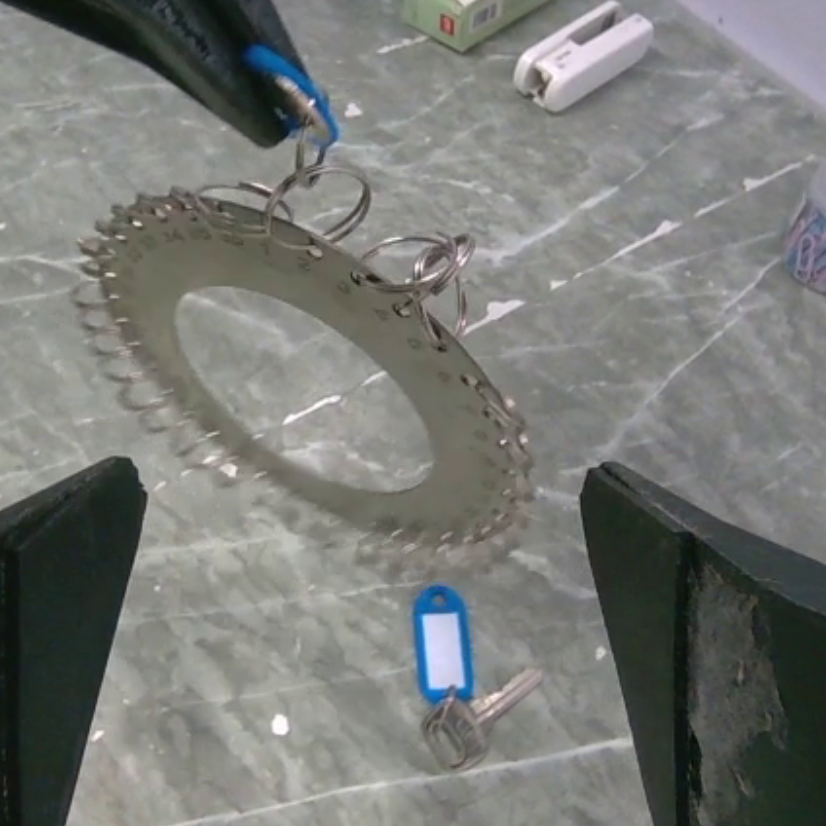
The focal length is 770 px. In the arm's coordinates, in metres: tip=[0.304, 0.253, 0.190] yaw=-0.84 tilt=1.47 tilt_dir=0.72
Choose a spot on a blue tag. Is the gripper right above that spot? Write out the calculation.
Blue tag: pixel (443, 636)
Going straight down, the gripper lands at: (364, 681)
Offset right in the picture ≈ 0.030 m
Offset up in the picture ≈ 0.017 m
Picture right, in the arm's axes = (cos(yaw), sin(yaw)) = (cos(-0.84), sin(-0.84)) = (0.667, -0.745)
Picture up, in the arm's axes = (-sin(yaw), cos(yaw)) = (0.745, 0.667)
Move = offset right * picture right + offset up * picture up = 0.030 * (0.667, -0.745) + 0.017 * (0.745, 0.667) = (0.033, -0.011) m
New position = tip + move = (0.304, 0.253) + (0.033, -0.011) = (0.337, 0.242) m
Distance to move = sqrt(0.033^2 + (-0.011)^2) = 0.035 m
Lined up (within 0.02 m)? 0.035 >= 0.02, so no
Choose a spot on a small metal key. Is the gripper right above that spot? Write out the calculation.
Small metal key: pixel (456, 727)
Going straight down, the gripper lands at: (364, 681)
Offset right in the picture ≈ 0.035 m
Offset up in the picture ≈ -0.017 m
Picture right, in the arm's axes = (cos(yaw), sin(yaw)) = (cos(-0.84), sin(-0.84)) = (0.667, -0.745)
Picture up, in the arm's axes = (-sin(yaw), cos(yaw)) = (0.745, 0.667)
Move = offset right * picture right + offset up * picture up = 0.035 * (0.667, -0.745) + (-0.017) * (0.745, 0.667) = (0.011, -0.037) m
New position = tip + move = (0.304, 0.253) + (0.011, -0.037) = (0.315, 0.216) m
Distance to move = sqrt(0.011^2 + (-0.037)^2) = 0.039 m
Lined up (within 0.02 m)? 0.039 >= 0.02, so no
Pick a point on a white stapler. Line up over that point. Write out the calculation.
White stapler: pixel (599, 45)
Going straight down, the gripper lands at: (364, 681)
Offset right in the picture ≈ 0.143 m
Offset up in the picture ≈ 0.384 m
Picture right, in the arm's axes = (cos(yaw), sin(yaw)) = (cos(-0.84), sin(-0.84)) = (0.667, -0.745)
Picture up, in the arm's axes = (-sin(yaw), cos(yaw)) = (0.745, 0.667)
Move = offset right * picture right + offset up * picture up = 0.143 * (0.667, -0.745) + 0.384 * (0.745, 0.667) = (0.381, 0.150) m
New position = tip + move = (0.304, 0.253) + (0.381, 0.150) = (0.685, 0.403) m
Distance to move = sqrt(0.381^2 + 0.150^2) = 0.409 m
Lined up before moving (within 0.02 m)? 0.409 >= 0.02, so no
